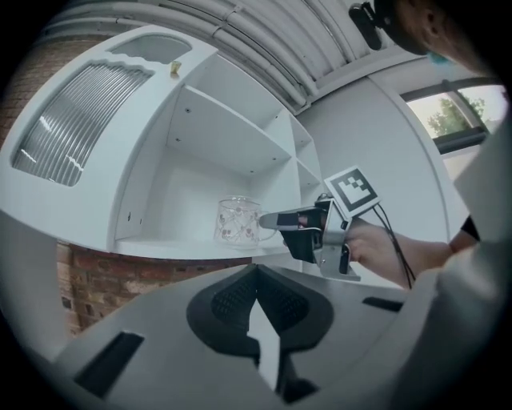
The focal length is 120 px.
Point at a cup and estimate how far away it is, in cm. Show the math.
Location: (237, 225)
Endpoints: (243, 246), (249, 198)
Size in the image = sqrt((249 - 243)^2 + (246 - 198)^2) = 48 px
Real size: about 8.5 cm
Distance from the camera = focal length * real size / size in the image = 120 * 8.5 / 48 = 21.2 cm
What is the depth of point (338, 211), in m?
0.14
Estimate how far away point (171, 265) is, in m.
0.35
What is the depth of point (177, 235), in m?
0.34
